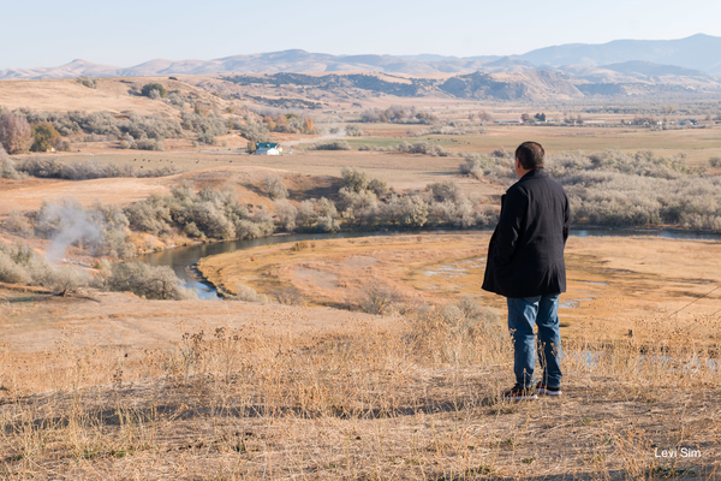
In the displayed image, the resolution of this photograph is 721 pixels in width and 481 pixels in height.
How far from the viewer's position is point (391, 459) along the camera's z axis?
470 centimetres

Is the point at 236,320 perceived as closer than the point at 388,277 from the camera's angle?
Yes

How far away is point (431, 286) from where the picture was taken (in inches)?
1247

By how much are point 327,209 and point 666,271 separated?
26.9 metres

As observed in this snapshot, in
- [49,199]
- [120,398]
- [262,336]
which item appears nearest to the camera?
[120,398]

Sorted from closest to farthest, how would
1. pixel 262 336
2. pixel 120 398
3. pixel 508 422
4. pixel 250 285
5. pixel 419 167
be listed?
1. pixel 508 422
2. pixel 120 398
3. pixel 262 336
4. pixel 250 285
5. pixel 419 167

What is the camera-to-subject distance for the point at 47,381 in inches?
368

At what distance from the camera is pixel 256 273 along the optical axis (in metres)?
35.0

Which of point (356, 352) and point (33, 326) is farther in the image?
point (33, 326)

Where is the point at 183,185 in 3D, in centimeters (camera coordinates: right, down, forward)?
(-1484, -458, 5209)

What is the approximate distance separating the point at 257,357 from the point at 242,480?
12.8ft

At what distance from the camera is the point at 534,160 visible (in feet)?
18.9

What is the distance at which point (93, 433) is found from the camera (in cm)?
557

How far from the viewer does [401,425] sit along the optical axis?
551 centimetres

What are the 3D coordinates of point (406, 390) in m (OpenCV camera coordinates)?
(0.50, 1.61, 6.70)

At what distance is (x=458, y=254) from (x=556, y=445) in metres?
34.9

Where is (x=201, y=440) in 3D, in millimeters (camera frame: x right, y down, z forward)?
(-1345, 1690, 5254)

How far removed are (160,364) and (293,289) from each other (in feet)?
70.5

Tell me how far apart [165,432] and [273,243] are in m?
40.3

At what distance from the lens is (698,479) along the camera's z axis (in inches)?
163

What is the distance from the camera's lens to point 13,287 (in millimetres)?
22672

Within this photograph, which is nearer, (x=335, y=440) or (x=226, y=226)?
(x=335, y=440)

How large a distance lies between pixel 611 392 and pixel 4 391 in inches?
311
